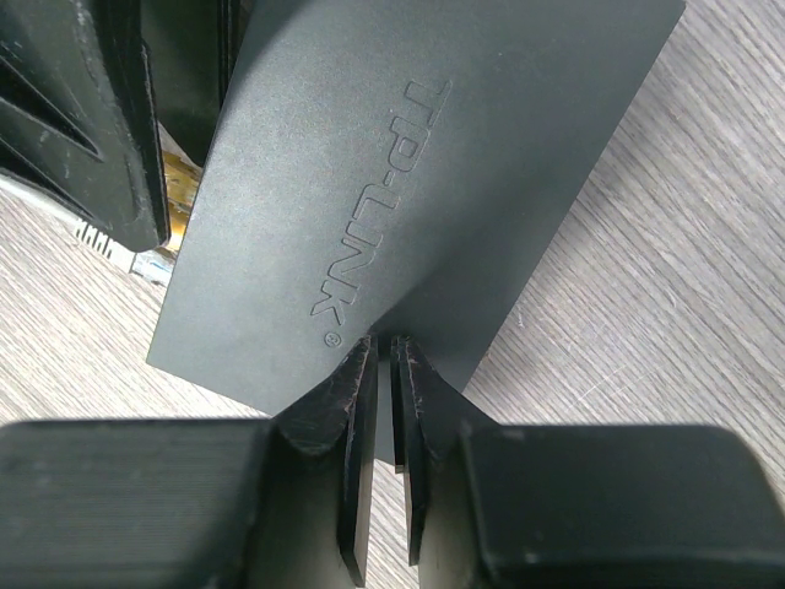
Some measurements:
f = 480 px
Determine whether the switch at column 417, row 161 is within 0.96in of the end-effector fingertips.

No

